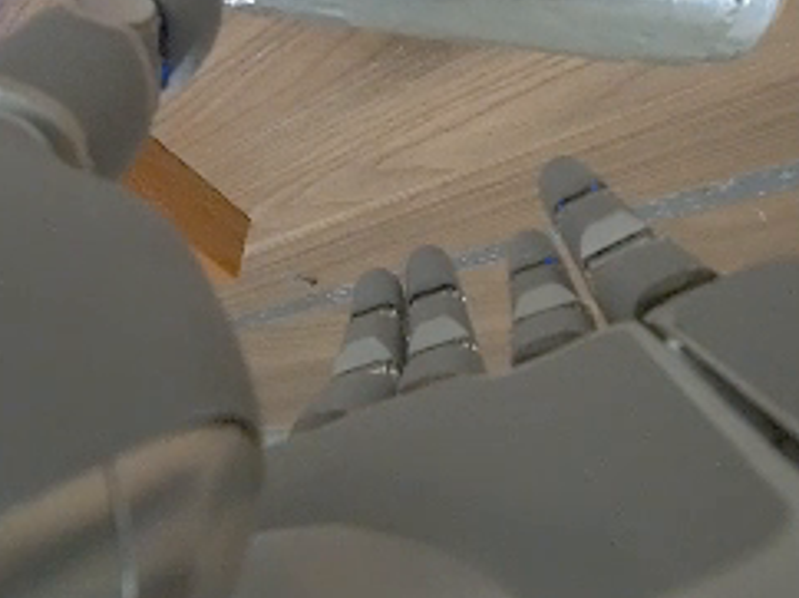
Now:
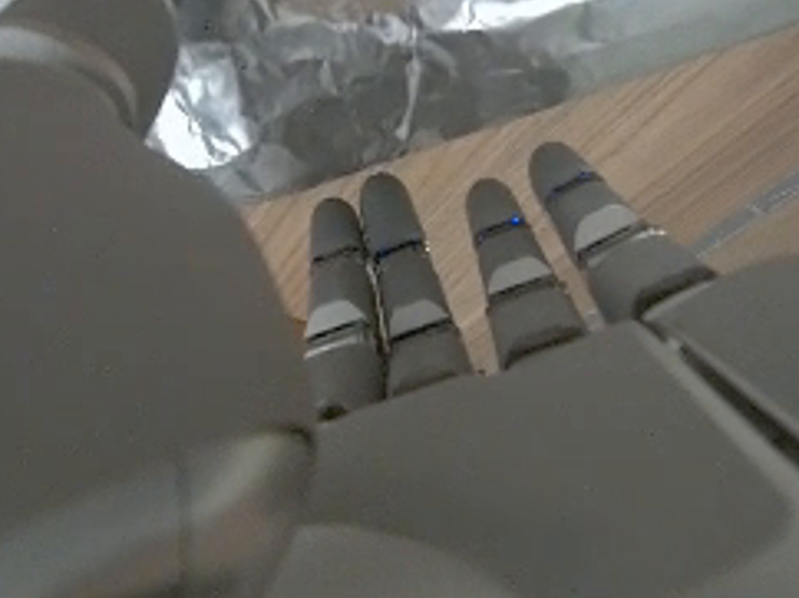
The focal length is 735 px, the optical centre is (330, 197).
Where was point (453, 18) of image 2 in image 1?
out of view
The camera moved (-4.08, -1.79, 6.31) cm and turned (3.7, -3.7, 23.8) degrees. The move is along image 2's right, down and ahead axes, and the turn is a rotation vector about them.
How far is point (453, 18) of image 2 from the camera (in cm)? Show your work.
Same point in image 1: out of view, so can't triangulate
Depth ≈ 13.6 cm
